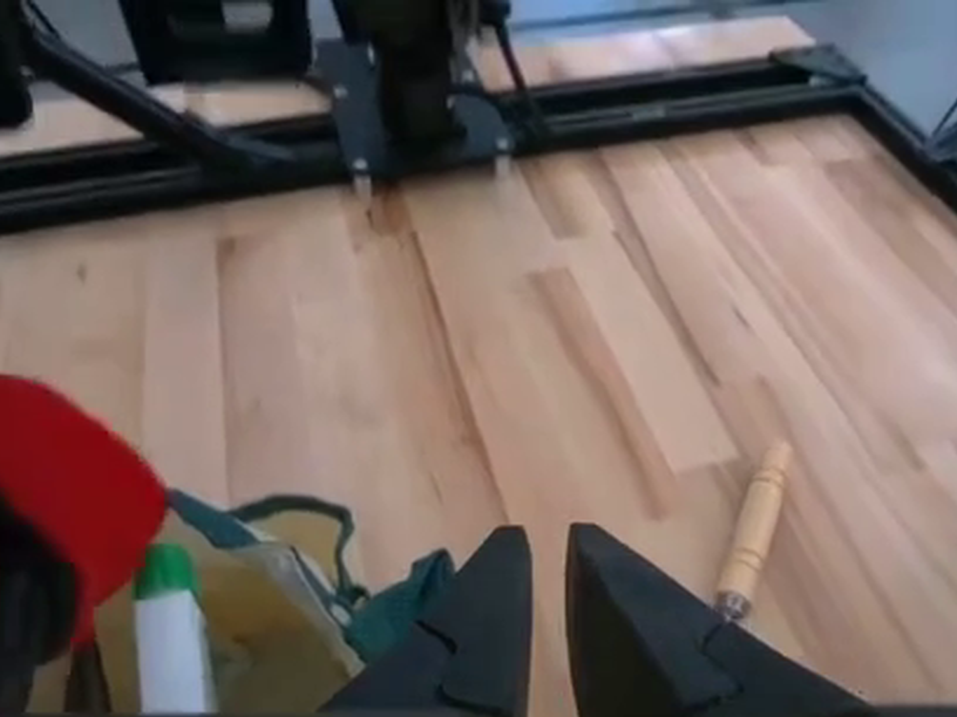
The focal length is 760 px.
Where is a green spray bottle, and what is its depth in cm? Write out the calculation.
Location: (163, 640)
Opposite edges: (134, 632), (204, 627)
Size in pixels = √((204 − 134)² + (632 − 627)²) = 70 px
Physical size ≈ 1.7 cm
Depth = focal length × physical size ÷ size in pixels = 760 × 1.7 ÷ 70 = 18.5 cm
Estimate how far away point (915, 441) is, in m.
0.42
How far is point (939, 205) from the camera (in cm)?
56.1
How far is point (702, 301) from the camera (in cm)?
49.6
